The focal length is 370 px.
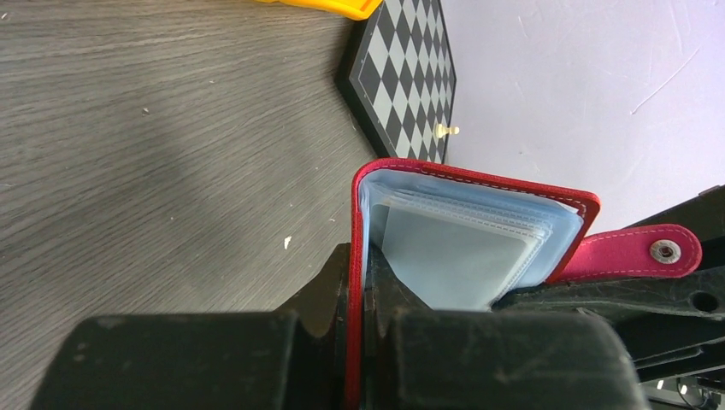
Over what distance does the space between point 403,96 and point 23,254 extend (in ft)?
1.191

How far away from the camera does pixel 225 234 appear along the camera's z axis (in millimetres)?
217

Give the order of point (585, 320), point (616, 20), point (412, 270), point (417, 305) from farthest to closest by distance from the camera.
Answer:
point (616, 20), point (412, 270), point (417, 305), point (585, 320)

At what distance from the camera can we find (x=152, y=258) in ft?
0.578

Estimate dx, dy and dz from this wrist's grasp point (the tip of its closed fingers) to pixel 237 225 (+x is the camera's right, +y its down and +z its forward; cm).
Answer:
(-7.3, -0.7, 7.6)

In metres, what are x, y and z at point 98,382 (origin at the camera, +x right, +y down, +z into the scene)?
(-0.022, 0.014, 0.030)

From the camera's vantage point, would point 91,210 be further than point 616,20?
No

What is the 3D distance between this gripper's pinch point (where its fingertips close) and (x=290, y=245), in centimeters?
13.5

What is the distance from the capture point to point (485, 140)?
71.3 cm

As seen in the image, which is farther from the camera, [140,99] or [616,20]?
[616,20]

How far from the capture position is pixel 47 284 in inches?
5.43

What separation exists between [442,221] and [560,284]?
2.89 inches

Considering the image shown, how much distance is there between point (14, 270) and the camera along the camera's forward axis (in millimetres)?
129

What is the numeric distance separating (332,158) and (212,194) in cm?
13.5

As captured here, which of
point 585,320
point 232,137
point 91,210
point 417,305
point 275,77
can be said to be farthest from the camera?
point 275,77

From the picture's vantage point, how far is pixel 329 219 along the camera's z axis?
1.062 feet

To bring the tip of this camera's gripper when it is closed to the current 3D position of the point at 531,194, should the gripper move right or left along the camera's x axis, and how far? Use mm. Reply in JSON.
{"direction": "right", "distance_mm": 51}

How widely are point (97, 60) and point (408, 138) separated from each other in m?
0.332

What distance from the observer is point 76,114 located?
0.144 m

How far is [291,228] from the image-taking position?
0.276 m

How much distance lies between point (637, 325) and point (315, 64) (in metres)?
0.268

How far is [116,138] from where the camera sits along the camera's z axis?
0.159 m

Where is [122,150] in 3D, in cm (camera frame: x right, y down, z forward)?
(-10.6, -2.4, 16.1)

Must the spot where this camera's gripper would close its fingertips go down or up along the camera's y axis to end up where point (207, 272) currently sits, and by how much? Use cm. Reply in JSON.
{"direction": "down", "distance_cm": 1.9}

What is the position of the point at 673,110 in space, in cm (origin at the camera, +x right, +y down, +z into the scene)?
(49.3, -15.1, 57.9)

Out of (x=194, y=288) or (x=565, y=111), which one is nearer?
(x=194, y=288)
